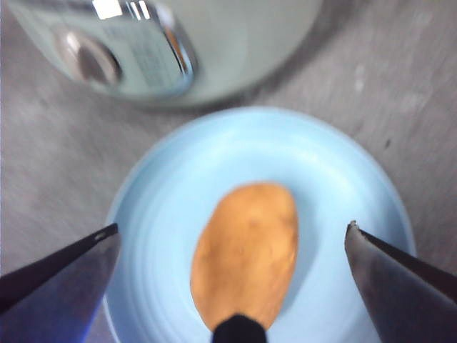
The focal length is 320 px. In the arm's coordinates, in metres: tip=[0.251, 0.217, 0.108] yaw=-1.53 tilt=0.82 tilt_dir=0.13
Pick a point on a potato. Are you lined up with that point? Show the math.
Potato: pixel (246, 253)
Going straight down, the gripper lands at: (240, 252)
Error right in the picture ≈ 0.003 m
Error up in the picture ≈ -0.001 m
Picture right, in the arm's axes = (cos(yaw), sin(yaw)) = (cos(-1.53), sin(-1.53)) = (0.041, -0.999)
Picture up, in the arm's axes = (-sin(yaw), cos(yaw)) = (0.999, 0.041)
Move = error right × picture right + error up × picture up = 0.003 × (0.041, -0.999) + (-0.001) × (0.999, 0.041) = (-0.001, -0.003) m
Goal = tip + move = (0.251, 0.217) + (-0.001, -0.003) = (0.250, 0.214) m
Length of the move = √((-0.001)² + (-0.003)²) = 0.003 m
Lined up (within 0.02 m)? 0.003 < 0.02, so yes
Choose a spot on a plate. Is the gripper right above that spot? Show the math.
Plate: pixel (335, 164)
Going straight down, the gripper lands at: (240, 252)
Error right in the picture ≈ 0.068 m
Error up in the picture ≈ 0.072 m
Picture right, in the arm's axes = (cos(yaw), sin(yaw)) = (cos(-1.53), sin(-1.53)) = (0.041, -0.999)
Picture up, in the arm's axes = (-sin(yaw), cos(yaw)) = (0.999, 0.041)
Move = error right × picture right + error up × picture up = 0.068 × (0.041, -0.999) + 0.072 × (0.999, 0.041) = (0.075, -0.065) m
Goal = tip + move = (0.251, 0.217) + (0.075, -0.065) = (0.326, 0.152) m
Length of the move = √(0.075² + (-0.065)²) = 0.099 m
Lined up (within 0.02 m)? 0.099 ≥ 0.02, so no
